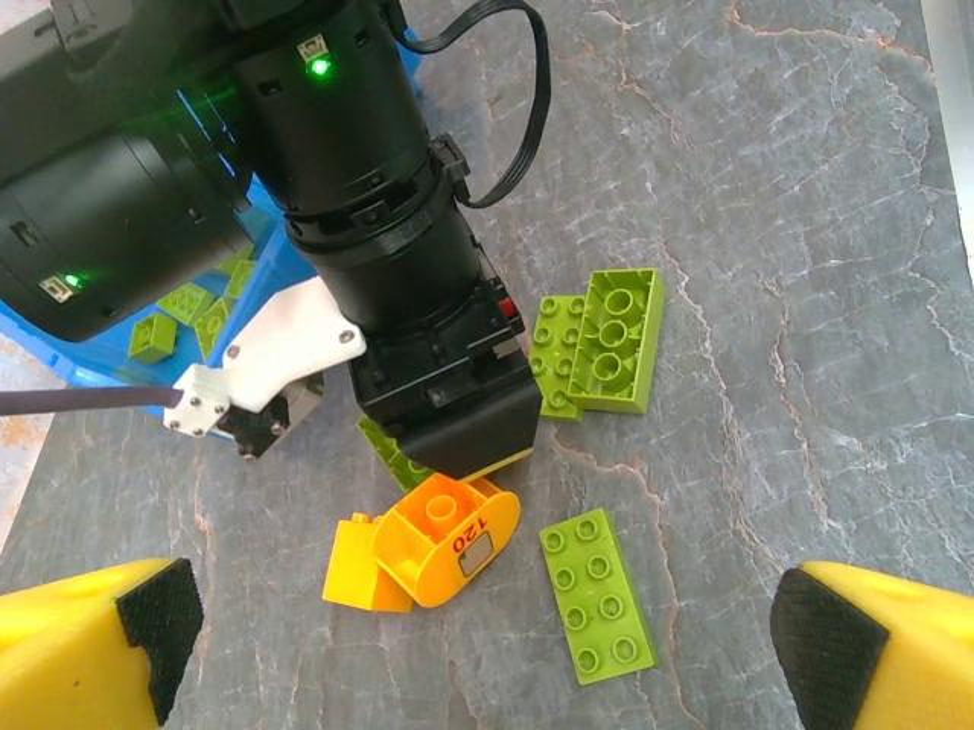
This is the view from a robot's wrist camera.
Operator: Compared with the orange lego located at (448, 528), which side edge of the frame is the lime green brick located at (611, 642) closer to, left or right?
Robot: Right
Operator: Which side of the gripper, left or right, faces toward the lime green brick located at (611, 642) in the camera image?
Robot: Right
Operator: Relative to the blue bin located at (282, 269), is steering to the left a move toward or away from it?
Robot: Toward
Operator: Pushing it toward the image centre, which direction does the blue bin located at (282, 269) go: left or right?
Robot: Right
